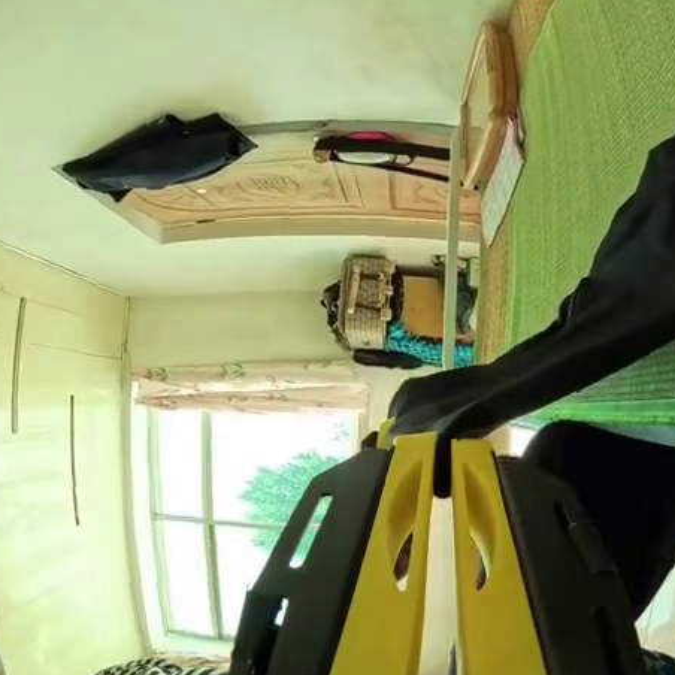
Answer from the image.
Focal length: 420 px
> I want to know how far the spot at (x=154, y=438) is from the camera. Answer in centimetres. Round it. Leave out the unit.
460
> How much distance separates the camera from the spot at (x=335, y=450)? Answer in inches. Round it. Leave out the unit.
160
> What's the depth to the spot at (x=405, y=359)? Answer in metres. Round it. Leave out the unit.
3.63
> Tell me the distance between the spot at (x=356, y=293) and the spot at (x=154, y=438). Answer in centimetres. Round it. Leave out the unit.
300
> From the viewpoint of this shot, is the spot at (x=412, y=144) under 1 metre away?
No.
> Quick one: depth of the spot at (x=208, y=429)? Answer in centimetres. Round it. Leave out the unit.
444
